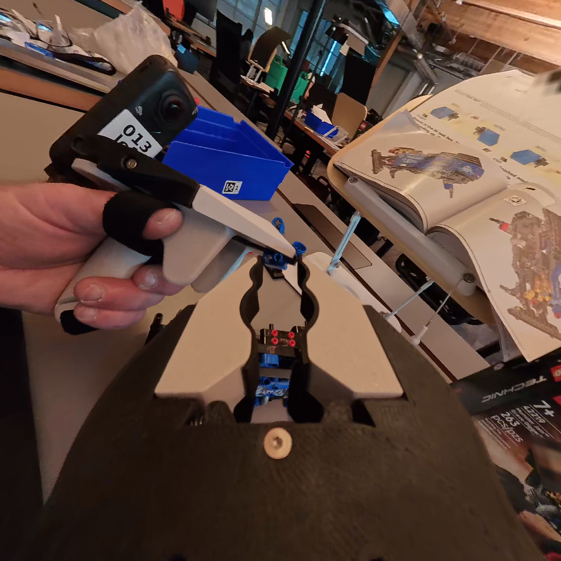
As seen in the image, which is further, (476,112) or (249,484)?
(476,112)

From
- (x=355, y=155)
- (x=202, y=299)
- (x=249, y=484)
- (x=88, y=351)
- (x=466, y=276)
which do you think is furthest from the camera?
(x=355, y=155)

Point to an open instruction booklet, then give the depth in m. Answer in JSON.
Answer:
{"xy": [455, 188], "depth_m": 0.277}

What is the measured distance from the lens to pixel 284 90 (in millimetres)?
939

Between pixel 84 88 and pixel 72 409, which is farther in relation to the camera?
pixel 84 88

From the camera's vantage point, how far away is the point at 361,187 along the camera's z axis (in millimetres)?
323

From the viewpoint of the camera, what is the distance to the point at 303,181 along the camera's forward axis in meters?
2.39

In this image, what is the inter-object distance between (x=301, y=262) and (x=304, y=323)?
0.791 ft

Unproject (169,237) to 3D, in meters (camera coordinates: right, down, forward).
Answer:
(-0.066, -0.026, 0.140)

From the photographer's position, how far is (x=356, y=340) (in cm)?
7.8

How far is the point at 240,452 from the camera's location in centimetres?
4.8

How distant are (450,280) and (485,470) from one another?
0.27m

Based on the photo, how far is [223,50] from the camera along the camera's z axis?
2.13m

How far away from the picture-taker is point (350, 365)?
0.07m

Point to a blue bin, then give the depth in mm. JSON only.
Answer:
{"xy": [224, 155], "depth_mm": 406}

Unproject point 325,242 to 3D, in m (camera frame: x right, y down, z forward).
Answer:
(0.112, -0.092, 0.578)

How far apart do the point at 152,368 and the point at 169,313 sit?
0.22 meters

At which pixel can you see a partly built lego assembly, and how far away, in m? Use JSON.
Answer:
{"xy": [274, 349], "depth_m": 0.198}

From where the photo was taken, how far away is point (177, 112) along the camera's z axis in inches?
7.43

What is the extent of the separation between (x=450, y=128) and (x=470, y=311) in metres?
0.27
